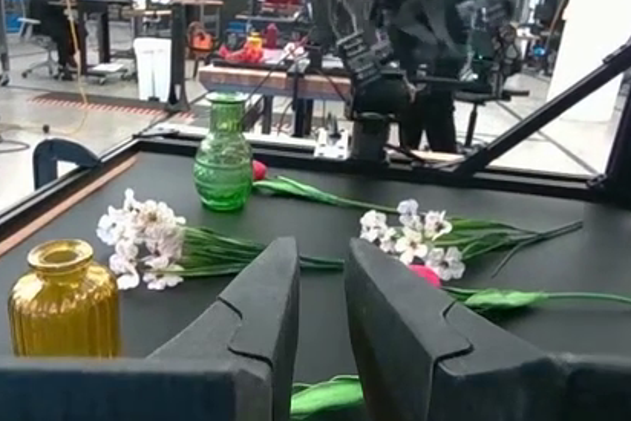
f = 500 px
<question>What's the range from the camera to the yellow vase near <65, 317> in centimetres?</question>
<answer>28.3 cm</answer>
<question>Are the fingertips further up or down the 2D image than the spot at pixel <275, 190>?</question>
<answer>down</answer>
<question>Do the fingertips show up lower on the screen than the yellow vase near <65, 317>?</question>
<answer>no</answer>
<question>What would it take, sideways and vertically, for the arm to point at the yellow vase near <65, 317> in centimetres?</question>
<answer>13.4 cm left / 11.6 cm down</answer>
